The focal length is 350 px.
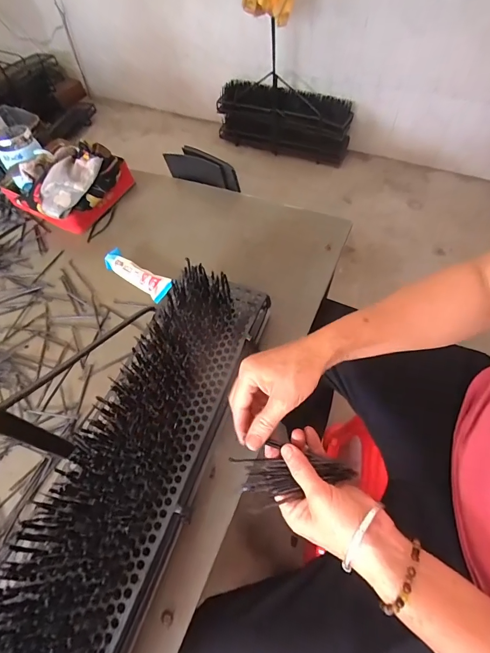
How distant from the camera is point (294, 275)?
669mm

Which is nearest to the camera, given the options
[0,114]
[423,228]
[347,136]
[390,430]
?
[390,430]

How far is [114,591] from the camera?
36.7 cm

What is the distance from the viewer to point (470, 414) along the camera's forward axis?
44.3cm

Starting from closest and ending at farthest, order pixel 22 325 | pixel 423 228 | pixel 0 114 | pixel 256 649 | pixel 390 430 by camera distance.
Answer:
pixel 256 649, pixel 390 430, pixel 22 325, pixel 0 114, pixel 423 228

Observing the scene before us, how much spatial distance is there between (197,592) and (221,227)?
0.585m

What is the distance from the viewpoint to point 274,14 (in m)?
1.067

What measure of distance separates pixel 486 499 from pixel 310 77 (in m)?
1.670

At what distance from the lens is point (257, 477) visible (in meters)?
0.382

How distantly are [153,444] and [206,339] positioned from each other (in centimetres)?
14.3

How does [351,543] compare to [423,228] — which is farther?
[423,228]

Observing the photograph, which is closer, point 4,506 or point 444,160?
point 4,506

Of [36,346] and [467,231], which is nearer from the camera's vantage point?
[36,346]

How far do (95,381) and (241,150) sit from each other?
1.624 m

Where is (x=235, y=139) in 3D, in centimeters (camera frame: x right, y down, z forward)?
(-4.8, -96.5, 170.5)

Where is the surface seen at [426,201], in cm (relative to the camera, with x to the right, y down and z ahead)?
(72.4, -50.6, 138.8)

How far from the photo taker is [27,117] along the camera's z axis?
0.822m

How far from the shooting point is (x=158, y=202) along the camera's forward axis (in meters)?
0.746

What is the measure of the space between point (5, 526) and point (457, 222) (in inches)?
64.97

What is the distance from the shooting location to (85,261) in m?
0.680

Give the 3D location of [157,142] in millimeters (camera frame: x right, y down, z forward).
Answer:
(-498, -1046, 1858)

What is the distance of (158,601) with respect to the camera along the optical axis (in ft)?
1.410

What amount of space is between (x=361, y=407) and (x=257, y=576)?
0.642m
